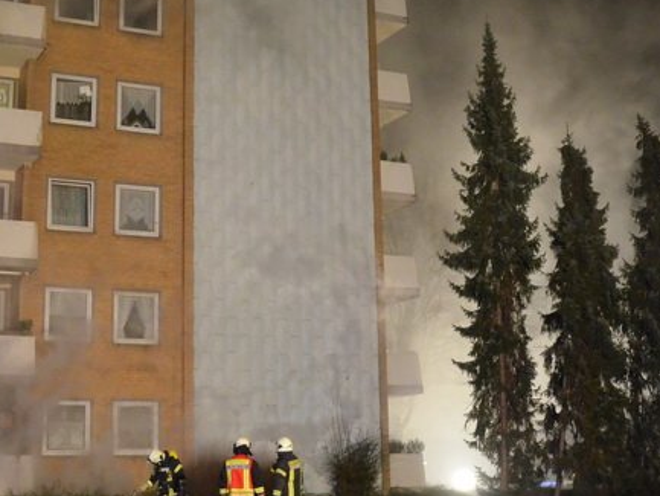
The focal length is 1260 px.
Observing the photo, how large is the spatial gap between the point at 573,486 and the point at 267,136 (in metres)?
18.8

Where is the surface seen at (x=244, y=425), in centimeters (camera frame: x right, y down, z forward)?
(-285, 588, 4247)

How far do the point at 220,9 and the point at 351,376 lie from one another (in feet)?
45.4

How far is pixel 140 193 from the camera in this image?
142 feet

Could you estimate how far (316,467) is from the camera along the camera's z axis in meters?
42.9

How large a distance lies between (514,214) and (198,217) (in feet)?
65.6

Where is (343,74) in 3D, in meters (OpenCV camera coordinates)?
(0.51, -6.48, 46.87)

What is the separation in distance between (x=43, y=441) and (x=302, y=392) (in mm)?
8794

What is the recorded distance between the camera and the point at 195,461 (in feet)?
136

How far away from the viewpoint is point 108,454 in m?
40.8

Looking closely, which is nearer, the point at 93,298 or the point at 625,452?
the point at 93,298

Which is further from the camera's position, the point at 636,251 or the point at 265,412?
the point at 636,251

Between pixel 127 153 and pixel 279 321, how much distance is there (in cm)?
778

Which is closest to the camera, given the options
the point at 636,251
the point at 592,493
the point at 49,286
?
the point at 49,286

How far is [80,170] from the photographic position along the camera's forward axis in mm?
42574

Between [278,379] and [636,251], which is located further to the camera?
[636,251]

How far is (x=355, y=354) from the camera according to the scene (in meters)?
44.6

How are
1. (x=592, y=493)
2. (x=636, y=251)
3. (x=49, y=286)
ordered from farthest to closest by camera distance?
(x=636, y=251) → (x=592, y=493) → (x=49, y=286)

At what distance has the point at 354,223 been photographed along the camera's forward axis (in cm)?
4570

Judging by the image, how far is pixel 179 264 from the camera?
43038 mm

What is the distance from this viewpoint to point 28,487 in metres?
38.4

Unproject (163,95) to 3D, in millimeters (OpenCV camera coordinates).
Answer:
(-5826, -5345, 44076)

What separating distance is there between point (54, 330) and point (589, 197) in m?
25.9
